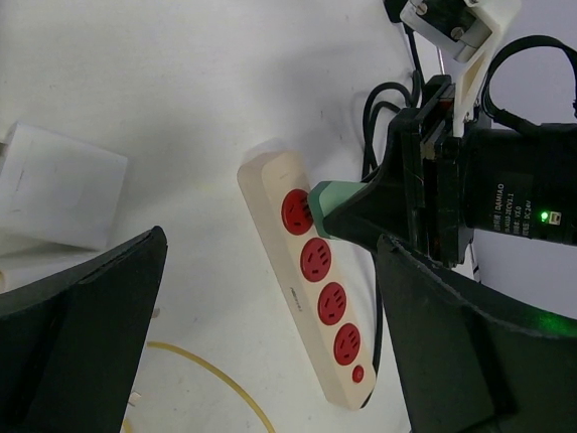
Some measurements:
### For the white adapter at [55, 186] to be kept by the crop, which half of the frame should be trimmed off, right or left?
right

### After exchanging the two side halves of this picture, would the right half contain the white adapter?
yes

### Suppose both were swapped for identical balls at the same spots. Which ball would appear larger, the white adapter or the white power strip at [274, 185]?
the white adapter

### Were the two exactly the same model, which would appear bigger in this gripper's view, the white power strip or the white adapter?
the white adapter

